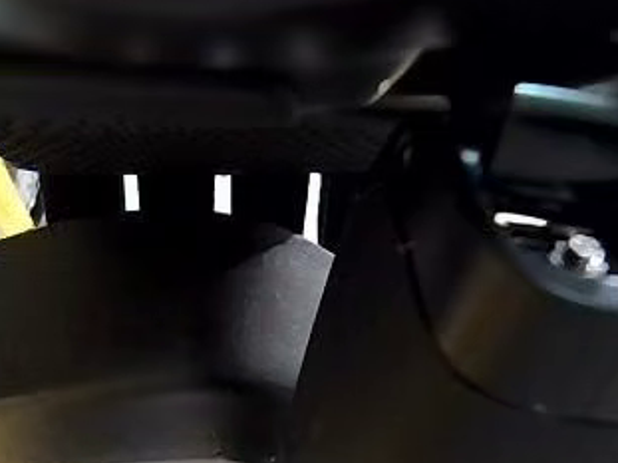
depth of point (56,352): 3.7 in
point (72,350) range from camera: 3.7 in
point (281,122) camera depth: 2.5 in
